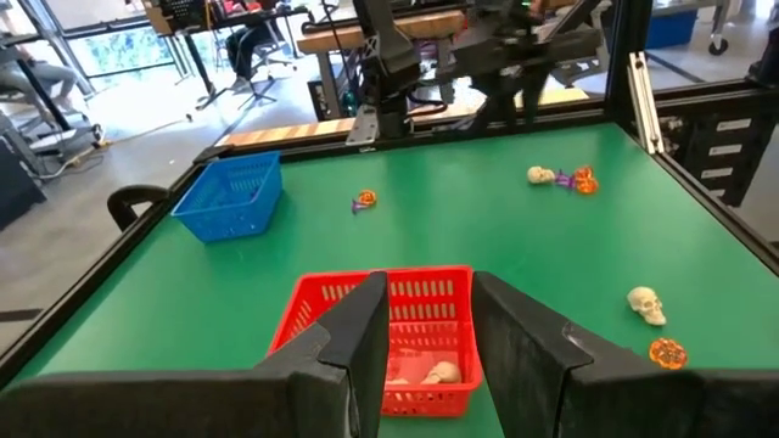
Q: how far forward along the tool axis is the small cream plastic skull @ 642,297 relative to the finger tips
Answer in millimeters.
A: 190 millimeters
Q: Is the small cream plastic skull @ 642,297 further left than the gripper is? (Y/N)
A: N
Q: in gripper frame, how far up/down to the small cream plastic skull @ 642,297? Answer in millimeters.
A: down 115 millimeters
